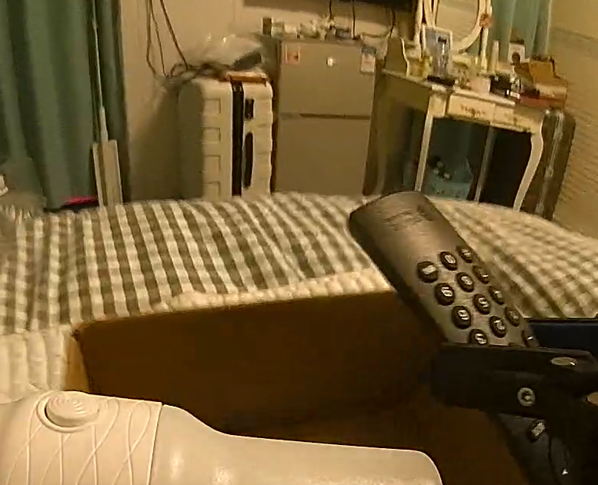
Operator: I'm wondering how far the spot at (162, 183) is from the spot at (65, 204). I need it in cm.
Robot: Approximately 46.6 cm.
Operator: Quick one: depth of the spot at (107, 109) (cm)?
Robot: Approximately 192.3 cm.
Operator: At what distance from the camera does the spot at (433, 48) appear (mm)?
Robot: Approximately 1982 mm.
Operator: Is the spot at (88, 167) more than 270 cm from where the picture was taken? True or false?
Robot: False.
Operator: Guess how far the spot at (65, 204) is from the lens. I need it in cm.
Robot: Approximately 201.6 cm.
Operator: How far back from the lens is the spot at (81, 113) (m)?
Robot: Approximately 1.895 m.
